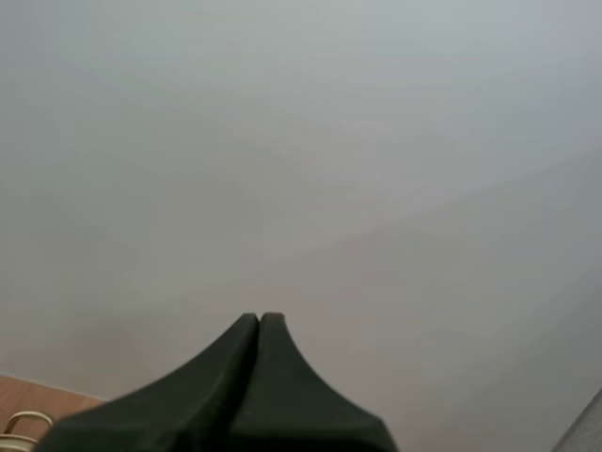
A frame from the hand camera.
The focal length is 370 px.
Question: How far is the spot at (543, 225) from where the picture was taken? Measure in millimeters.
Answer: About 395 mm from the camera.

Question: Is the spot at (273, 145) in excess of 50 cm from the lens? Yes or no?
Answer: no

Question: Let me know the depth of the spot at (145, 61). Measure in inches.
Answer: It's roughly 13.9 in from the lens.

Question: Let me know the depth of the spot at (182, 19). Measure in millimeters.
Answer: Depth: 341 mm.

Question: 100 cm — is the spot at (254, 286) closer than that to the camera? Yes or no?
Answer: yes

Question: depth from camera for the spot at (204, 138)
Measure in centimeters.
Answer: It's about 37.7 cm away.

